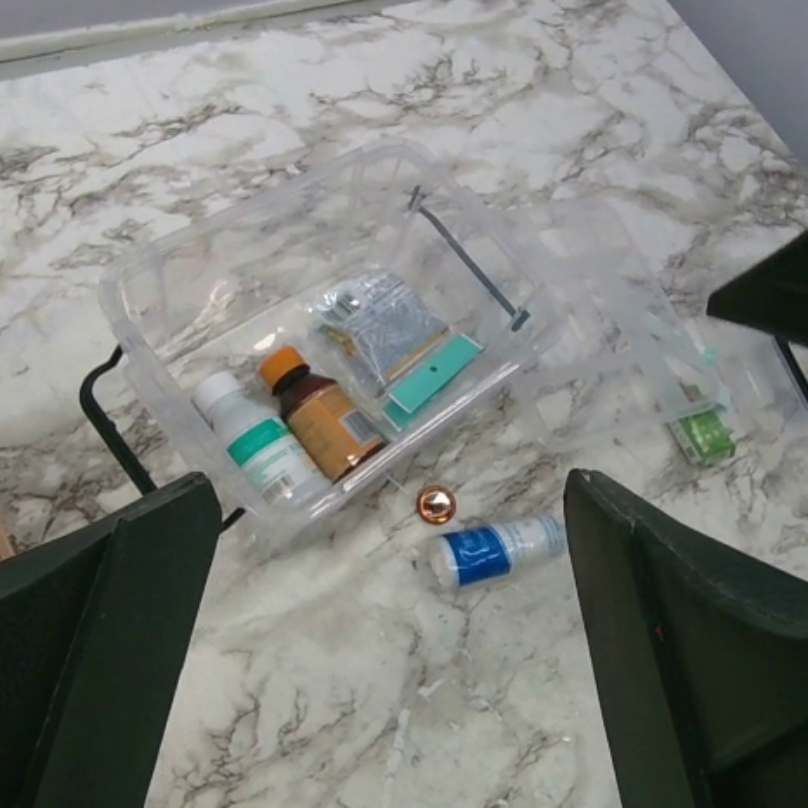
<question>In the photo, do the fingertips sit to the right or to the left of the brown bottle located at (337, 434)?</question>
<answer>right</answer>
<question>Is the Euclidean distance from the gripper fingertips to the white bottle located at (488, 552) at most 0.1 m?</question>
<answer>No.</answer>
